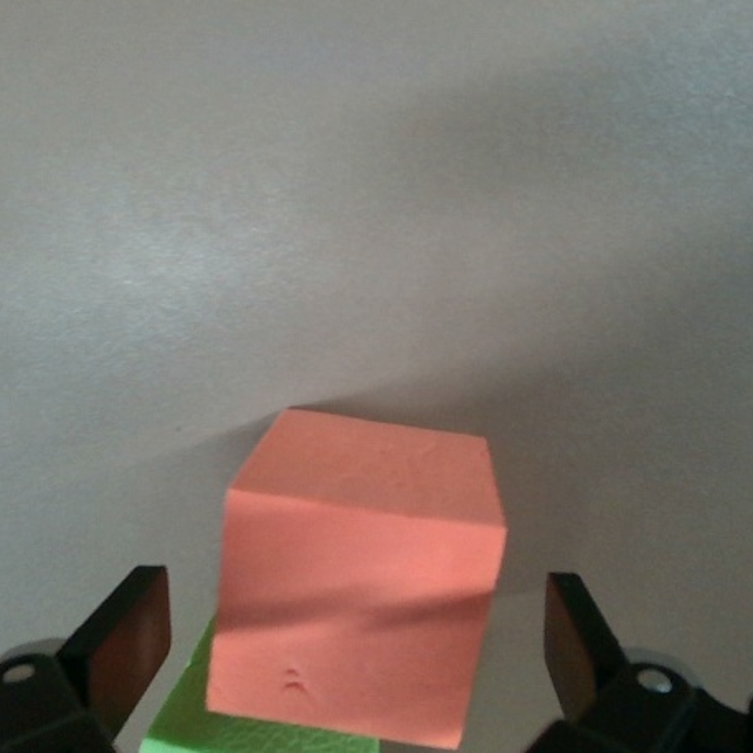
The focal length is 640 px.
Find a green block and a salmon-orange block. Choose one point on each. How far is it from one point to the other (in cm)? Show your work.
Green block: at (220, 720), depth ≈ 16.8 cm
Salmon-orange block: at (359, 595), depth ≈ 14.5 cm
Offset across the image ≈ 5.7 cm
Depth offset = 16.8 - 14.5 = 2.3 cm
Distance = sqrt(offset across the image^2 + depth offset^2) = sqrt(5.7^2 + 2.3^2) = 6.1 cm
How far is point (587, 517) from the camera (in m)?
0.202
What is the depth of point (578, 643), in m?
0.122
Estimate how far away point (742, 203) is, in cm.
17.9
